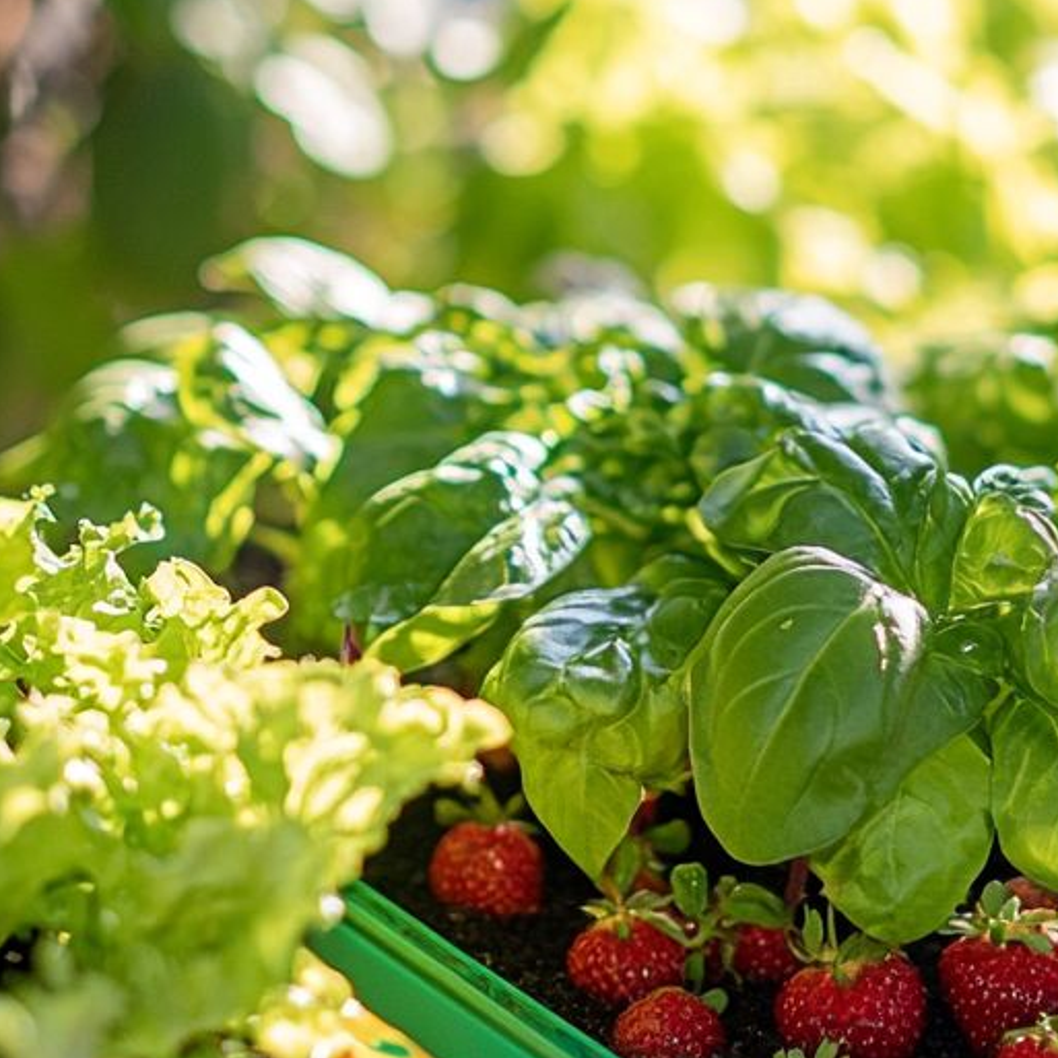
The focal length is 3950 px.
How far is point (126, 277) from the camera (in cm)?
125.6
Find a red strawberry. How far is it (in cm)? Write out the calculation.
Location: (1007, 968)
Edge pixels: (962, 1030), (1050, 908)
Size in the image = √((1050 − 962)² + (1030 − 908)²) = 150 px
Physical size ≈ 3.2 cm
Depth = focal length × physical size / size in the image = 3950 × 3.2 / 150 = 84.3 cm
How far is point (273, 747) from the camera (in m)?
0.73
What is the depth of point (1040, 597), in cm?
81.1
